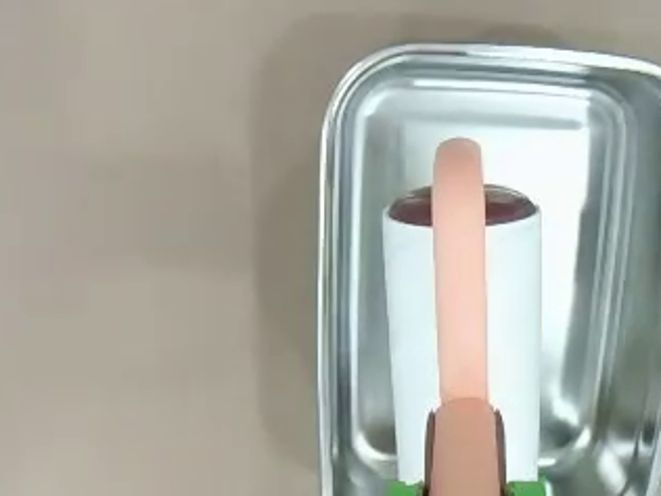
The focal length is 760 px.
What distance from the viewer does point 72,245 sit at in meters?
0.30

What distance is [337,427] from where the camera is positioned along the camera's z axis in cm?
27.3

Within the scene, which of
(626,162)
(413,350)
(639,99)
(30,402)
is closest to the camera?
(413,350)

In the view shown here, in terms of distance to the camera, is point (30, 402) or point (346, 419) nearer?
point (346, 419)

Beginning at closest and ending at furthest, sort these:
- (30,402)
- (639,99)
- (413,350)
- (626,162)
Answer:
(413,350) < (639,99) < (626,162) < (30,402)

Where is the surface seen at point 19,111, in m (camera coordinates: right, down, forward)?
(-0.124, -0.055, 0.284)

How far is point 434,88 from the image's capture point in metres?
0.28

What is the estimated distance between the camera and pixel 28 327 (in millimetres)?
304

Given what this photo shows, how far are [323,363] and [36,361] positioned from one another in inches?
5.41

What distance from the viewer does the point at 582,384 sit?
303 mm

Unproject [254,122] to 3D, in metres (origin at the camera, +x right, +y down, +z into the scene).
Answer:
(-0.029, -0.047, 0.285)

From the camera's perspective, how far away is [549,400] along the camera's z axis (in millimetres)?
307

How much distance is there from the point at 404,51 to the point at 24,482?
0.25m

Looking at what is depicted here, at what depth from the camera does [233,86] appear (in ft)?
0.92

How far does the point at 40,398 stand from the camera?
312 millimetres

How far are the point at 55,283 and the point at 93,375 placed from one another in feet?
0.14

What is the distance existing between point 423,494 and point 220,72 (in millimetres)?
192

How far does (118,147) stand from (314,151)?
0.251 feet

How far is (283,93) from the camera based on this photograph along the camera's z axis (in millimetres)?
282

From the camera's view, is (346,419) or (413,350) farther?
(346,419)

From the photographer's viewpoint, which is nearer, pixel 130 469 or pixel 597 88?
pixel 597 88

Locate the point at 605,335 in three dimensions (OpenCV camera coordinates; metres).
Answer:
(0.112, 0.035, 0.293)

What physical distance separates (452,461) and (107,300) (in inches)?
7.93
